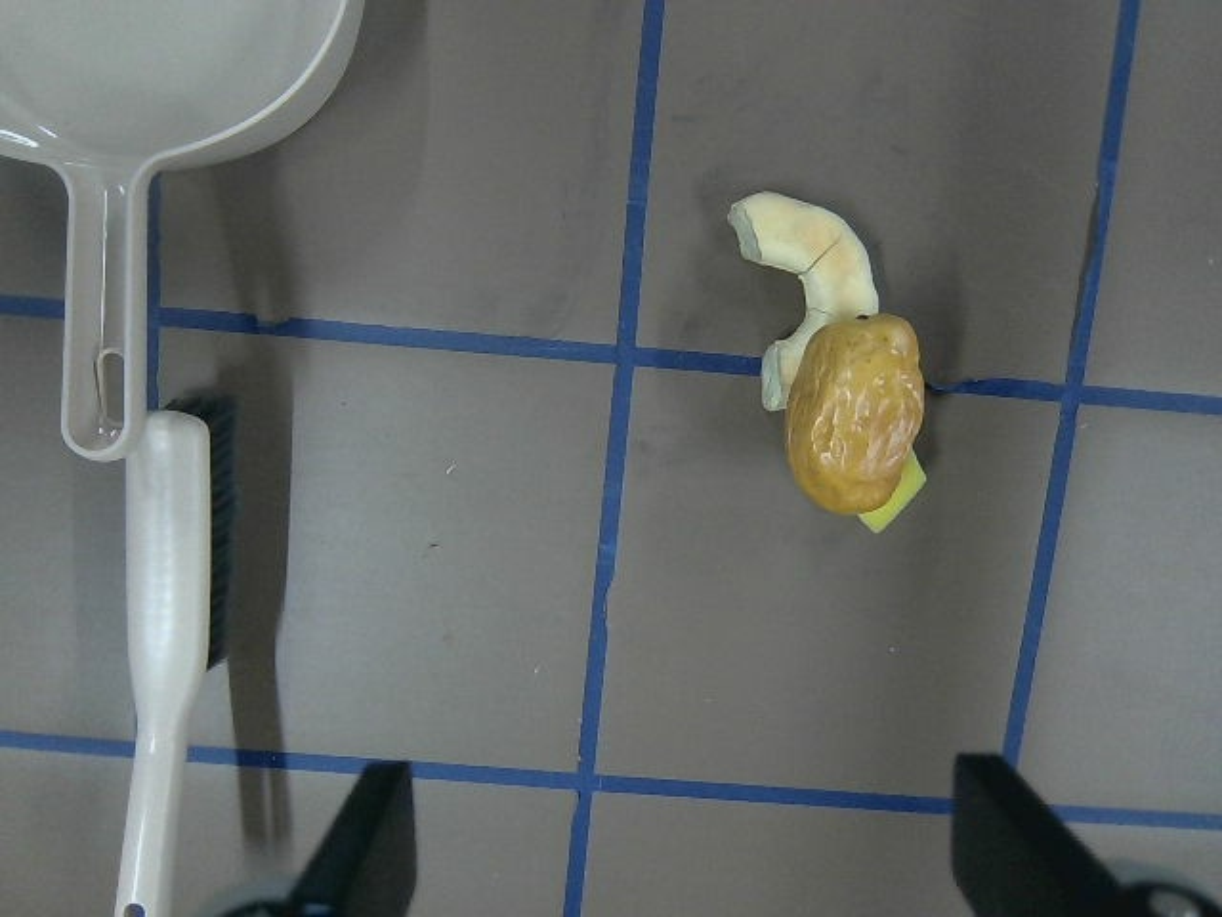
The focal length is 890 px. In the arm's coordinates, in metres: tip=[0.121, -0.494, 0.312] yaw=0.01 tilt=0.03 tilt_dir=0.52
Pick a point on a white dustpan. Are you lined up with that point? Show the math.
White dustpan: pixel (121, 90)
Spot straight below the gripper: (626, 519)
Error right in the image ≈ -0.242 m
Error up in the image ≈ 0.219 m
Image right, in the arm's axes = (cos(yaw), sin(yaw)) = (cos(0.01), sin(0.01)) = (1.000, 0.010)
Image up, in the arm's axes = (-sin(yaw), cos(yaw)) = (-0.010, 1.000)
Move = error right × image right + error up × image up = -0.242 × (1.000, 0.010) + 0.219 × (-0.010, 1.000) = (-0.244, 0.217) m
Goal = tip + move = (0.121, -0.494) + (-0.244, 0.217) = (-0.123, -0.277) m
Distance to move = √((-0.244)² + 0.217²) = 0.327 m
Lined up (within 0.02 m)? 0.327 ≥ 0.02, so no
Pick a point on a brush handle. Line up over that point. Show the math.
Brush handle: pixel (167, 467)
Spot straight below the gripper: (626, 519)
Error right in the image ≈ -0.210 m
Error up in the image ≈ 0.038 m
Image right, in the arm's axes = (cos(yaw), sin(yaw)) = (cos(0.01), sin(0.01)) = (1.000, 0.010)
Image up, in the arm's axes = (-sin(yaw), cos(yaw)) = (-0.010, 1.000)
Move = error right × image right + error up × image up = -0.210 × (1.000, 0.010) + 0.038 × (-0.010, 1.000) = (-0.210, 0.036) m
Goal = tip + move = (0.121, -0.494) + (-0.210, 0.036) = (-0.089, -0.458) m
Distance to move = √((-0.210)² + 0.036²) = 0.213 m
Lined up already (within 0.02 m)? 0.213 ≥ 0.02, so no
